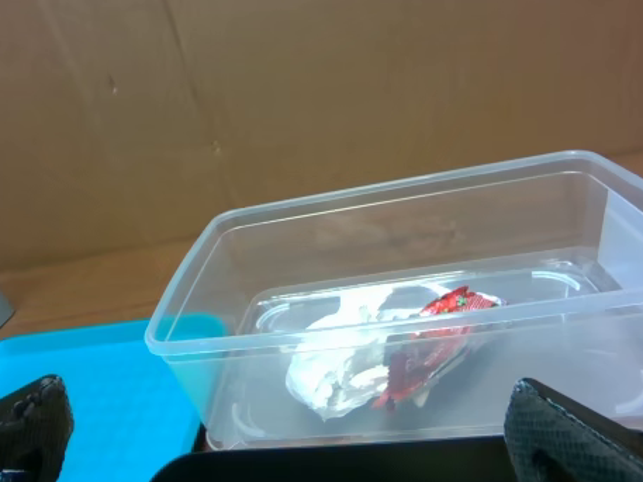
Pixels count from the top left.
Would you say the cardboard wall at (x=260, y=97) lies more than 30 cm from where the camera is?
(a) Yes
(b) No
(a)
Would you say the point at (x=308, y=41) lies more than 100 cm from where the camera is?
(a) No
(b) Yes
(a)
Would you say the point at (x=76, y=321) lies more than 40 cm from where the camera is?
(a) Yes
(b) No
(a)
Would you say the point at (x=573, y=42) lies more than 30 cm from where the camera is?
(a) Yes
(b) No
(a)
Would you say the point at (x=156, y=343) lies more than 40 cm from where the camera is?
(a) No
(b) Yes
(a)
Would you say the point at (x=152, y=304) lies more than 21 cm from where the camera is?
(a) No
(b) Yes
(b)
